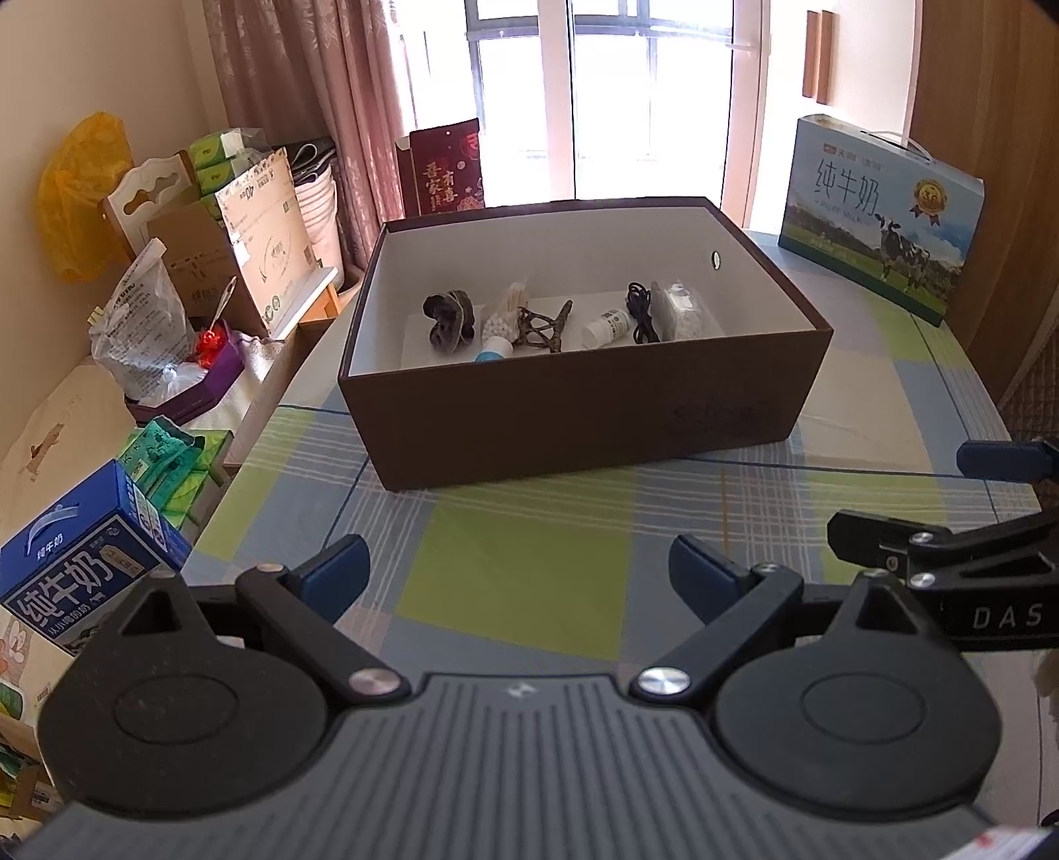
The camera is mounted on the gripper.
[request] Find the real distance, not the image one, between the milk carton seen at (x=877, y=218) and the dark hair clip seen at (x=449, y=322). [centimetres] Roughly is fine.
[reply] 56 cm.
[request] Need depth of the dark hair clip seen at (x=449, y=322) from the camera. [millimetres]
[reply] 459 mm.
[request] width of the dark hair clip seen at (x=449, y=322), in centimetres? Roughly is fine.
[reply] 4 cm.
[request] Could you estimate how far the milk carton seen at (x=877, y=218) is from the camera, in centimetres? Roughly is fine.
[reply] 48 cm.
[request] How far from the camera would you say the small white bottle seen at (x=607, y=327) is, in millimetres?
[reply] 470 mm.
